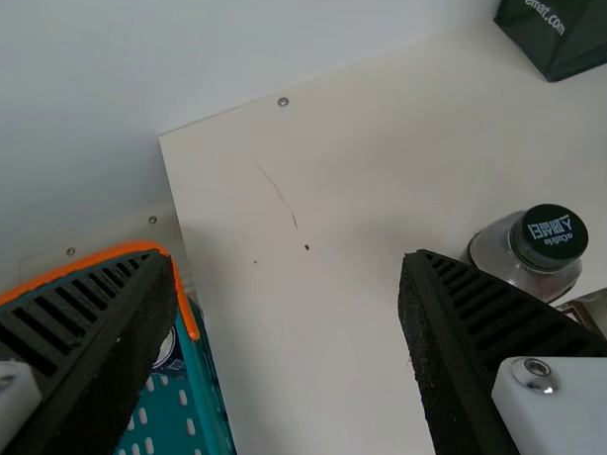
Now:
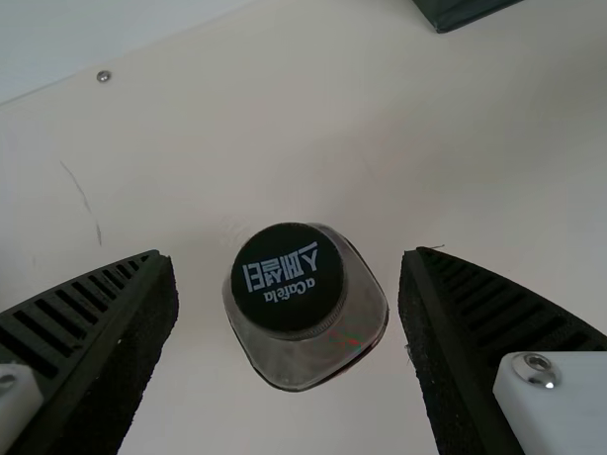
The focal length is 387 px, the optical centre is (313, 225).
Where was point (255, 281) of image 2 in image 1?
[537, 233]
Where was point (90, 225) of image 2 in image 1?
[286, 212]
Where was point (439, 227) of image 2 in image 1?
hidden
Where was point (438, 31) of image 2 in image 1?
[549, 80]
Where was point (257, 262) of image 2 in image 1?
[536, 223]
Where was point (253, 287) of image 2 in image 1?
[536, 236]
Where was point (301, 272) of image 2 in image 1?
[563, 230]
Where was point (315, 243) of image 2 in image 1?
[568, 215]
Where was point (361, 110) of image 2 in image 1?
[493, 138]
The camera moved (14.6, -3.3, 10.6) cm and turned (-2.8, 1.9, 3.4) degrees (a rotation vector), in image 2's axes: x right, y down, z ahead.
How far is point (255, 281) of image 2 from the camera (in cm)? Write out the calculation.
Same point in image 1: (537, 233)
Lens distortion: small
Without the rotation = (537, 233) rotated by (2.8, -1.9, -3.4) degrees = (520, 201)
Disparity in x = 520 - 255 = 265 px
Pixels from centre = 520 - 313 = 207 px
Depth = (focal length · move right - pixels from centre · move ahead) / disparity = (387 · 14.6 - 207 · 10.6) / 265 = (5650.2 - 2194.2) / 265 = 3456 / 265 = 13.0 cm
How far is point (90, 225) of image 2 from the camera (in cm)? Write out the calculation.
Same point in image 1: (286, 212)
Lens distortion: small
Without the rotation = (286, 212) rotated by (2.8, -1.9, -3.4) degrees = (272, 195)
Disparity in x = 272 - 90 = 182 px
Pixels from centre = 272 - 313 = -41 px
Depth = (focal length · move right - pixels from centre · move ahead) / disparity = (387 · 14.6 - (-41) · 10.6) / 182 = (5650.2 - (-434.6)) / 182 = 6084.8 / 182 = 33.4 cm
